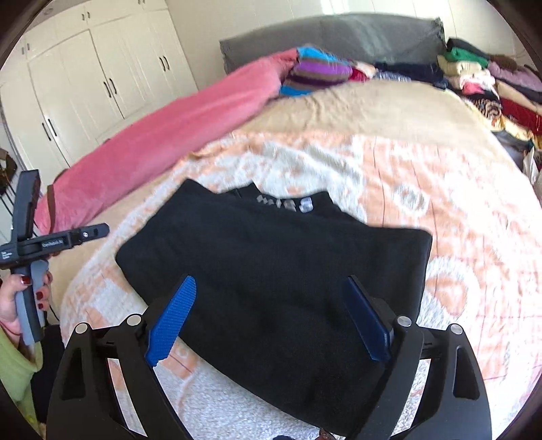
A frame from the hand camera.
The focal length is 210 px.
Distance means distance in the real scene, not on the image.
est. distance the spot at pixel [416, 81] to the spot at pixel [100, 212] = 192.4 centimeters
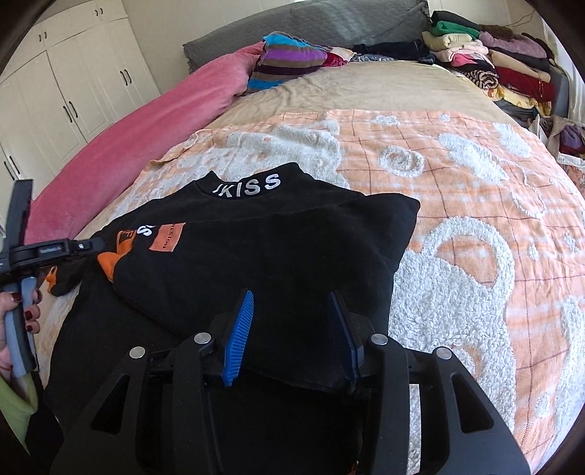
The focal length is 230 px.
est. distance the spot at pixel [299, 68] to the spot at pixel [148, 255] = 107.4 centimeters
